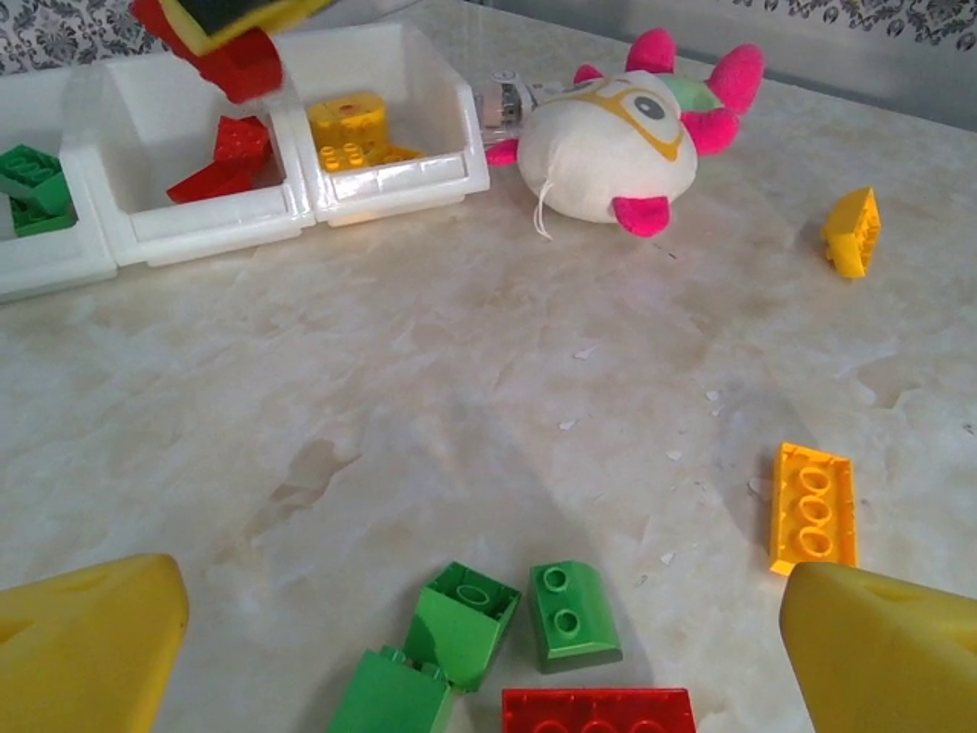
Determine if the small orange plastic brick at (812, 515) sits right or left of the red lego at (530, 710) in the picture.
right
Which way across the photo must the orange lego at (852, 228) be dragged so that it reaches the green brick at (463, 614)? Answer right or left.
left
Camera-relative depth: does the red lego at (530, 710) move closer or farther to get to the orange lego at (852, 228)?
farther
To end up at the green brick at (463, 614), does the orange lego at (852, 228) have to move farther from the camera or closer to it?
closer
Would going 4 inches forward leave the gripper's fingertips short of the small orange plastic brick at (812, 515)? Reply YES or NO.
YES.
